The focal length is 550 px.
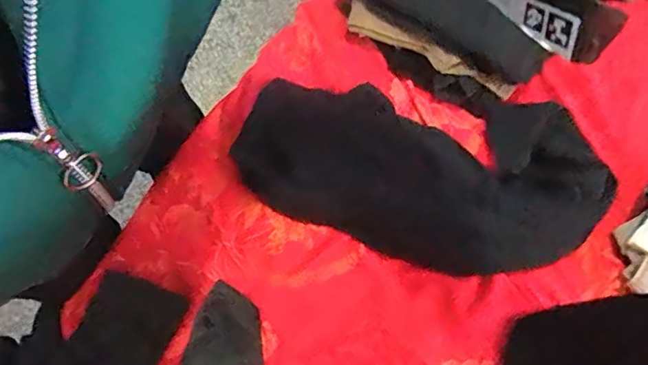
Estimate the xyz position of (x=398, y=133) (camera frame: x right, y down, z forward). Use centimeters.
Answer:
(10.5, -6.9, 77.7)

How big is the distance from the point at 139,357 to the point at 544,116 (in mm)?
643

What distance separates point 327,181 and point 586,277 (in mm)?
373

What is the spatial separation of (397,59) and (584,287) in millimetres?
422

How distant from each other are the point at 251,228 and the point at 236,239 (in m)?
0.024

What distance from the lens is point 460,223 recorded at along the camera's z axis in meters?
0.716

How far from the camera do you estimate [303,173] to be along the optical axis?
2.488 feet

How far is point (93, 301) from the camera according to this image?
0.723m

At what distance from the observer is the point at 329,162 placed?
0.758 meters

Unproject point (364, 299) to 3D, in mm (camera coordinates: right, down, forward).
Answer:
(54, 156, 729)

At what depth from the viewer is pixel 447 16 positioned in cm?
77.5

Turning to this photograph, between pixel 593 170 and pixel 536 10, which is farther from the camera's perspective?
pixel 593 170

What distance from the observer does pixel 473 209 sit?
723 mm

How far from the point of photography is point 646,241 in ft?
2.308

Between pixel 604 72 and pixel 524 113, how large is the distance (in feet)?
0.477

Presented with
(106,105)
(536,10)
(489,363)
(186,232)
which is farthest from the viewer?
(186,232)

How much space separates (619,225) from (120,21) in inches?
27.76

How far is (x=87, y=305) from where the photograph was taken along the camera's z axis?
724 millimetres

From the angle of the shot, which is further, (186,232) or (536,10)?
(186,232)

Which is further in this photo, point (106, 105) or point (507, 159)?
point (507, 159)

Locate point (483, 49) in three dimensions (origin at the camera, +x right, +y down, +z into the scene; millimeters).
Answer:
(220, -183, 761)

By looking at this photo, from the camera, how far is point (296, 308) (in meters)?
0.724

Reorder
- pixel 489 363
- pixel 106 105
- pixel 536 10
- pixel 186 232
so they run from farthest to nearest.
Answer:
pixel 186 232
pixel 489 363
pixel 536 10
pixel 106 105
